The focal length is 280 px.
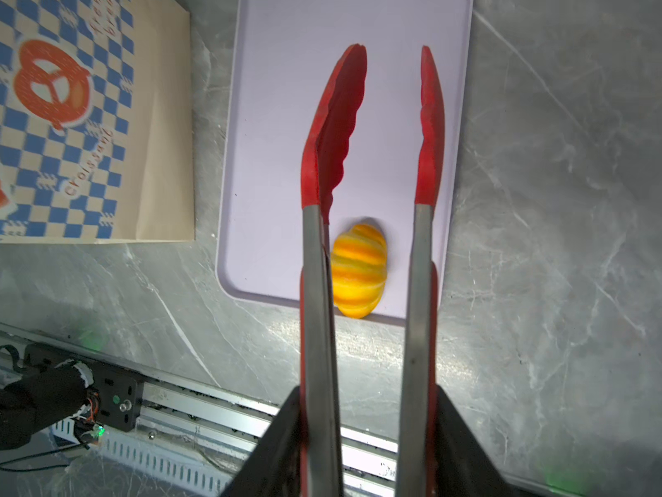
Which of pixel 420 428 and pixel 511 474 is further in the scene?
pixel 511 474

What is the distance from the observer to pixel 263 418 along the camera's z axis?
0.358m

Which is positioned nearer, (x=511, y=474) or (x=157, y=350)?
(x=511, y=474)

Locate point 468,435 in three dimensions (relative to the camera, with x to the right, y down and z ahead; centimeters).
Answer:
(3.3, 4.2, 6.4)

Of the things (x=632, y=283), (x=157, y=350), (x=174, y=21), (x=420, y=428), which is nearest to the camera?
(x=420, y=428)

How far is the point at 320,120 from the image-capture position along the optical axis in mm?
112

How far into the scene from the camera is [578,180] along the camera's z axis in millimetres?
243

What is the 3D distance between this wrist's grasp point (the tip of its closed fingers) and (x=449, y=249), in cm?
22.6

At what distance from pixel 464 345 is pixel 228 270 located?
0.944 ft

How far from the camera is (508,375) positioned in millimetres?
268

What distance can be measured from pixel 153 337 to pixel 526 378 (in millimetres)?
456

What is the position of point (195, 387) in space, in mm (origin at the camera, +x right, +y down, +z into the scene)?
(-170, 167, 386)

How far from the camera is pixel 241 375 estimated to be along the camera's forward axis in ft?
1.201

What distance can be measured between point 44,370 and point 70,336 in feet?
0.162

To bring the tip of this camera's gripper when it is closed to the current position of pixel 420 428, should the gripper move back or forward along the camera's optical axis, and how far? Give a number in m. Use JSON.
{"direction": "back", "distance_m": 0.026}

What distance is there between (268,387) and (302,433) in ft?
1.008

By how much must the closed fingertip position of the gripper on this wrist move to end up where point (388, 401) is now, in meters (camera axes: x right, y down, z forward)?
(0.055, 0.111, 0.213)

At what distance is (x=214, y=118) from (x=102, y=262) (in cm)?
24.9

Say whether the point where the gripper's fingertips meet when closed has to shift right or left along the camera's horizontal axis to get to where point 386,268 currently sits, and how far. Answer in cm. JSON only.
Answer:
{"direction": "right", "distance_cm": 5.2}

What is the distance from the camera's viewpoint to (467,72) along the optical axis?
0.893 ft

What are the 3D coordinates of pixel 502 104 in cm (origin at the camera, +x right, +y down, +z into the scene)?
(17.7, -13.9, 26.2)

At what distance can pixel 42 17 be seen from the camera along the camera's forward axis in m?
0.230

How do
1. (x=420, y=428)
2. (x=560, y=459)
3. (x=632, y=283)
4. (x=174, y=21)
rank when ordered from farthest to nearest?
1. (x=174, y=21)
2. (x=560, y=459)
3. (x=632, y=283)
4. (x=420, y=428)

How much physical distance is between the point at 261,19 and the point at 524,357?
0.465 m

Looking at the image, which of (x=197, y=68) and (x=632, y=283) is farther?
(x=197, y=68)

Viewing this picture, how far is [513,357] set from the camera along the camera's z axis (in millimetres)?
266

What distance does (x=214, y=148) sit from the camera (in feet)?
1.216
